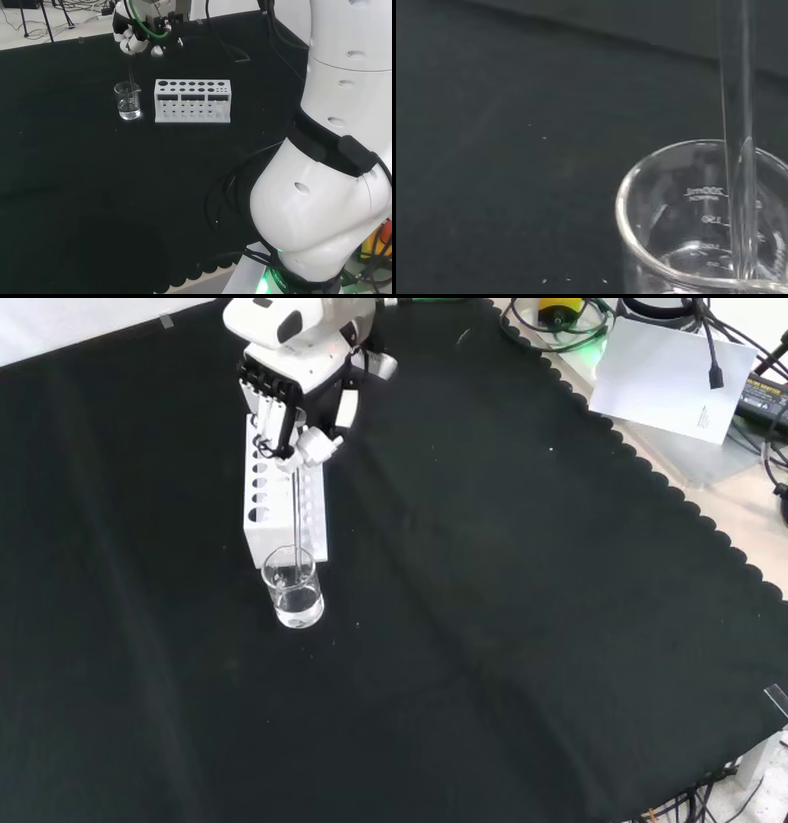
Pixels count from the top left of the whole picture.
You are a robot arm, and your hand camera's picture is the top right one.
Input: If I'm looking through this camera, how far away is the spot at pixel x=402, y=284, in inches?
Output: Depth: 15 inches.
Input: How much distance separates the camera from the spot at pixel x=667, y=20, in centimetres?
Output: That's 51 centimetres.
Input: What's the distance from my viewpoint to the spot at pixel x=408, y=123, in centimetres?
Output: Depth: 45 centimetres.
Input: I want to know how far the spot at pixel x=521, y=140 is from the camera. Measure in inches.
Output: It's about 17 inches away.
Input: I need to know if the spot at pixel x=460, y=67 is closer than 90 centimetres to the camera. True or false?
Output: true
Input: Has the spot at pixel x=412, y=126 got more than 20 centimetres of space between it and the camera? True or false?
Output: true
